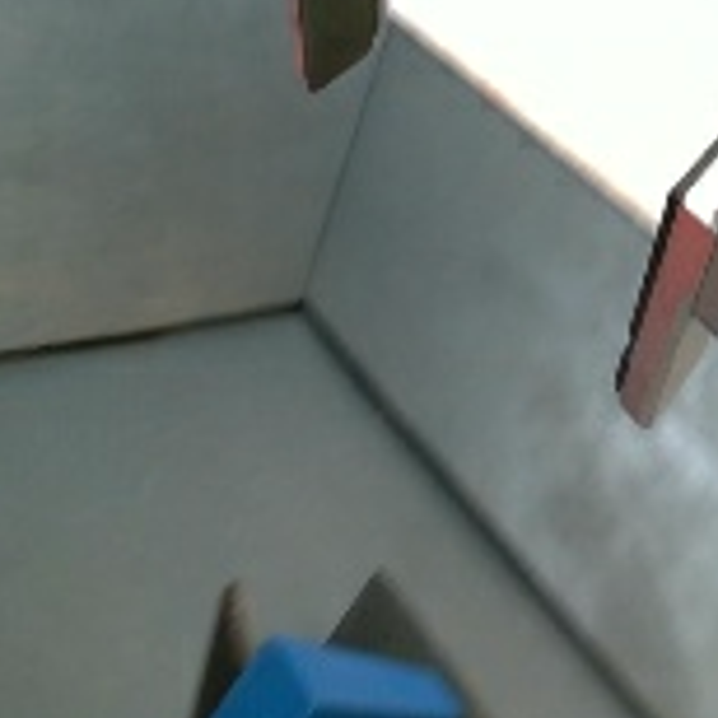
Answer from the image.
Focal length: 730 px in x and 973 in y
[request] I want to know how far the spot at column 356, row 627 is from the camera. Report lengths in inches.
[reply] 14.1 inches
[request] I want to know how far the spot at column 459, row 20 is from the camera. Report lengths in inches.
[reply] 27.2 inches
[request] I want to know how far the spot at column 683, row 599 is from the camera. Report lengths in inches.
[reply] 16.5 inches
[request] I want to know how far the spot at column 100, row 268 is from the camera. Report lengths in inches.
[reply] 18.1 inches
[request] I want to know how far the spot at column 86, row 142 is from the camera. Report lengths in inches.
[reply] 18.1 inches
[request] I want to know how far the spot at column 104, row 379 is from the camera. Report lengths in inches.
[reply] 17.6 inches
